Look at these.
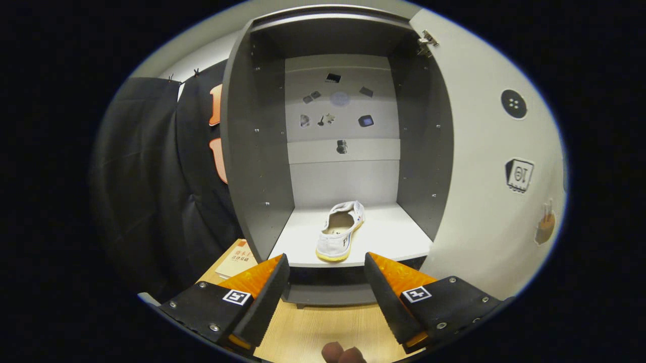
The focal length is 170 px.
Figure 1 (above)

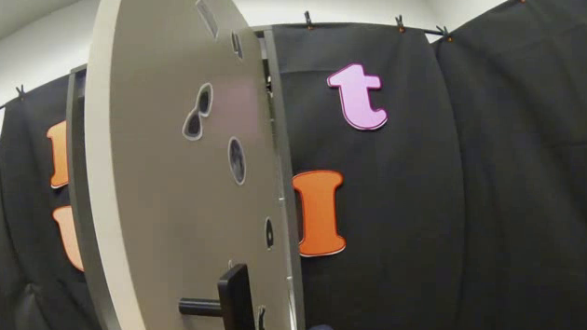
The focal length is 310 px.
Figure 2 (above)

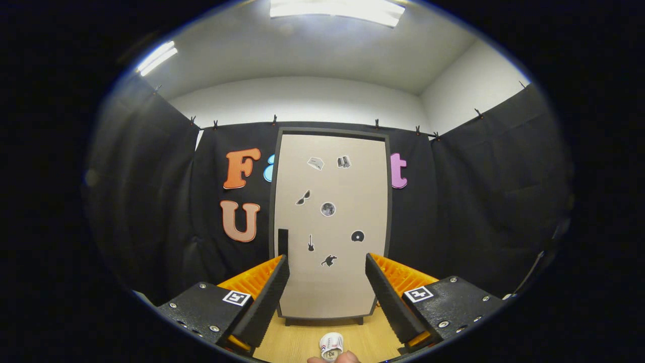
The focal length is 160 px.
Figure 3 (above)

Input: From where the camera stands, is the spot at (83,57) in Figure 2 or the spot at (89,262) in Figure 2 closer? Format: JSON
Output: {"result": "spot at (89,262) in Figure 2"}
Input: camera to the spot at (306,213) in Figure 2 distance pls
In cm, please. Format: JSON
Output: {"result_cm": 96.3}
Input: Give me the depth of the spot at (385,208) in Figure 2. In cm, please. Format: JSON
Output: {"result_cm": 97.5}
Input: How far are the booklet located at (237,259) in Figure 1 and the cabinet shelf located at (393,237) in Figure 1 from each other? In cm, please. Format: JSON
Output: {"result_cm": 56.3}
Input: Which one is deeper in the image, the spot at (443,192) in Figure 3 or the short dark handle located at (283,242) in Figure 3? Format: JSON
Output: {"result": "spot at (443,192) in Figure 3"}
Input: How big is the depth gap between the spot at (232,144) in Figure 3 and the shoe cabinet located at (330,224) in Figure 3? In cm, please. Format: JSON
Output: {"result_cm": 57.5}
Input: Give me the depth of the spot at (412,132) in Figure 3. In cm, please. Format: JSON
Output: {"result_cm": 114.6}
